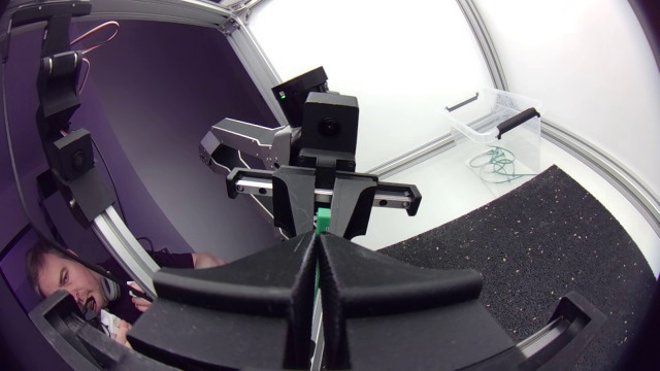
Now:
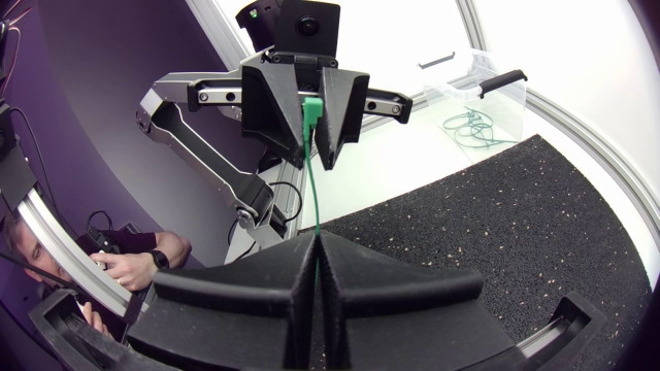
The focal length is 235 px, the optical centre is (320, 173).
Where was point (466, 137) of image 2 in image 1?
[490, 174]
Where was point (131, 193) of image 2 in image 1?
[170, 220]
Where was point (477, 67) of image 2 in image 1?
[499, 106]
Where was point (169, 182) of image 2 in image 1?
[208, 214]
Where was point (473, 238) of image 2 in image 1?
[493, 264]
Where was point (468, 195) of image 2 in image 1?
[490, 227]
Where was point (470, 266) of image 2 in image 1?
[489, 287]
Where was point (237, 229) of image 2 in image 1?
hidden
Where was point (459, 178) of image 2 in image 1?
[482, 212]
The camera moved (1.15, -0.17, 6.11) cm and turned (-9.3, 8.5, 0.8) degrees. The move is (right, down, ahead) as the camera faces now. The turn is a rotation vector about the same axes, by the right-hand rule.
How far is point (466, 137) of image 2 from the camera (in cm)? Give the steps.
In image 1: (490, 174)
Lens distortion: too large to triangulate
Estimated depth ≈ 47.2 cm
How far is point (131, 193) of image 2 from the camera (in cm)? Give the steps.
In image 1: (170, 220)
Lens distortion: too large to triangulate
Estimated depth ≈ 104.9 cm
